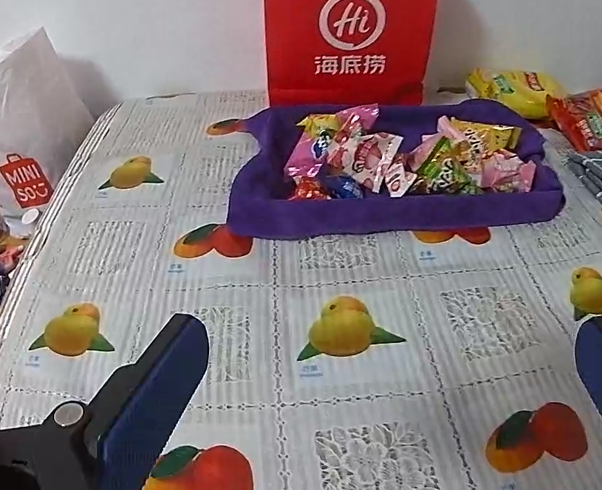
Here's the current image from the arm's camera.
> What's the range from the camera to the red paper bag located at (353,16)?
about 510 mm
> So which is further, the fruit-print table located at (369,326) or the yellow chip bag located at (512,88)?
the yellow chip bag
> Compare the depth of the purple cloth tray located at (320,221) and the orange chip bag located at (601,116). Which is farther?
the orange chip bag
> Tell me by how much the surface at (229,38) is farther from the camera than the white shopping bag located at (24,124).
about 86 mm
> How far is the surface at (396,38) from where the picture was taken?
about 533 mm
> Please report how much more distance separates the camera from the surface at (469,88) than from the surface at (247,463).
about 384 mm
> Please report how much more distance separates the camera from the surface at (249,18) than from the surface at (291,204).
about 188 mm
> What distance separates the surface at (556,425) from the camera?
about 278 mm
